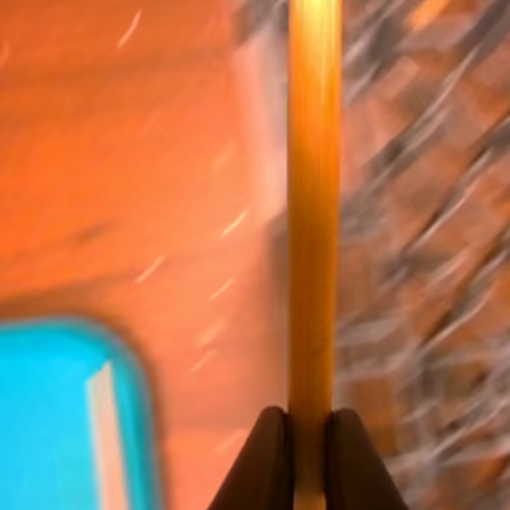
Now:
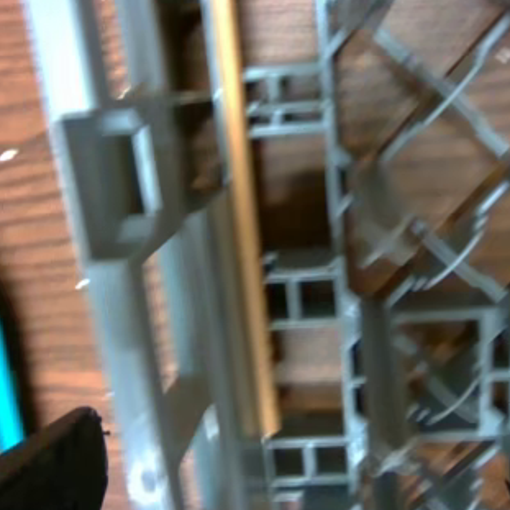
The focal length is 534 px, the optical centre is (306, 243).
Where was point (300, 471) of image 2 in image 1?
hidden
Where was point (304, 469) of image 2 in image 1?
hidden
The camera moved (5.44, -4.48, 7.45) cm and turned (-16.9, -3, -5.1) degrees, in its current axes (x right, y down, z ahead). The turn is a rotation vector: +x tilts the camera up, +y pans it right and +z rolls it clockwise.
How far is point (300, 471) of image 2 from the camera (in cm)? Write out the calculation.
In image 1: hidden, so can't triangulate
Depth ≈ 21.9 cm
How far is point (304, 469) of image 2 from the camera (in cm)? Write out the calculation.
In image 1: hidden, so can't triangulate
Depth ≈ 21.9 cm
